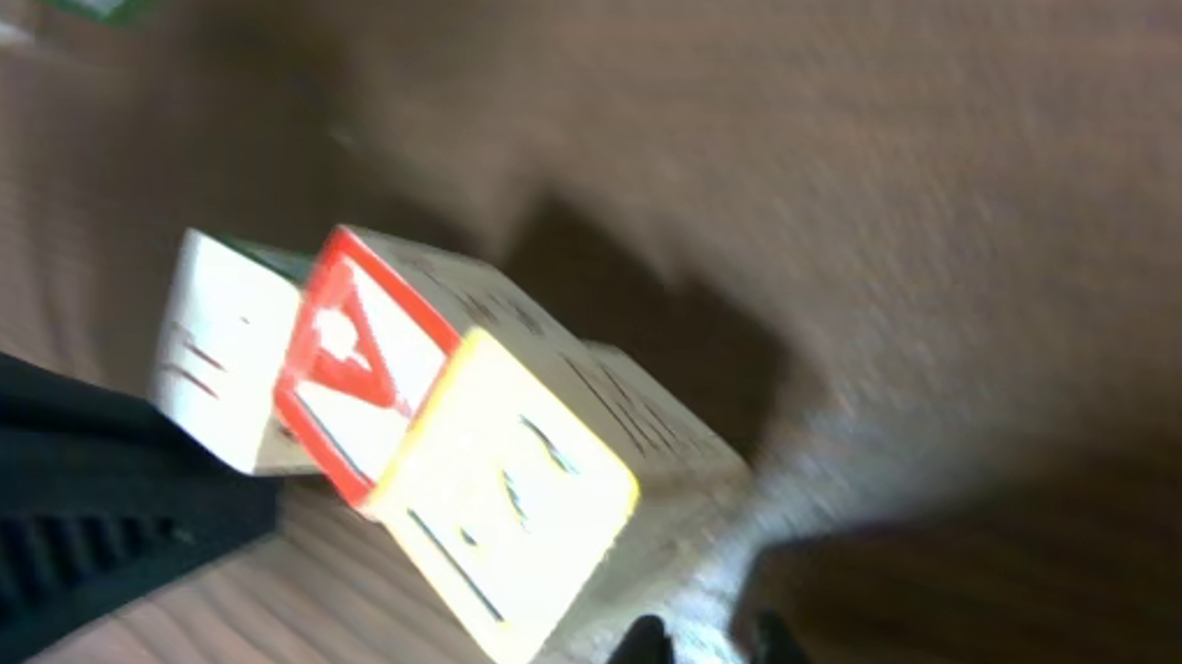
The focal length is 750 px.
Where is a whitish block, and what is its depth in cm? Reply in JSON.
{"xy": [234, 290], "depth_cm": 11.2}
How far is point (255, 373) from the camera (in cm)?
11.0
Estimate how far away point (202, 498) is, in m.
0.128
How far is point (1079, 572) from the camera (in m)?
0.087
